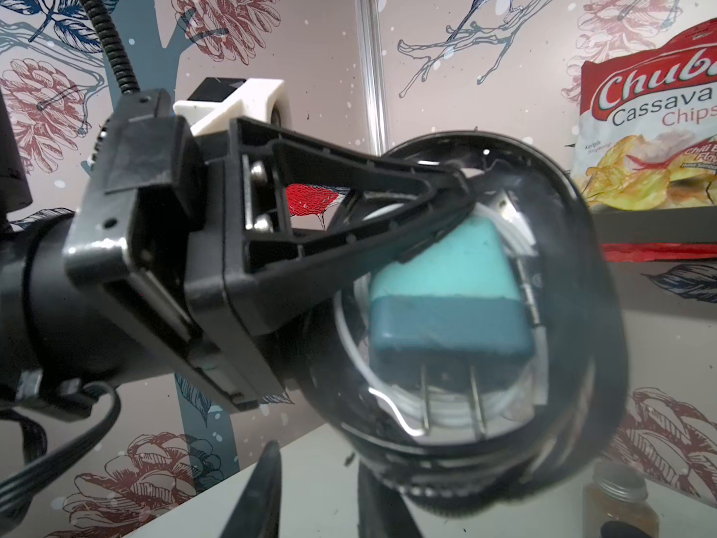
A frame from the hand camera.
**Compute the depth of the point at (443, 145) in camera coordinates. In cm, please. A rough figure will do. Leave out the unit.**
12

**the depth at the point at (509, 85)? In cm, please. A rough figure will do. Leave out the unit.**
62

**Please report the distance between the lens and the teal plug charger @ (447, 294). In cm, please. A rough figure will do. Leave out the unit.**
9

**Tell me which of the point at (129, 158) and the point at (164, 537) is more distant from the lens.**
point at (164, 537)

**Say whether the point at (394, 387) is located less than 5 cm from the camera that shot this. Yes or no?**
No.

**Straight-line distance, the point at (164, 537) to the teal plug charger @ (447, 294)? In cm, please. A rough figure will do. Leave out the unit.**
61

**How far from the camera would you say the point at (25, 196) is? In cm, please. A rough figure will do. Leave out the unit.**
10

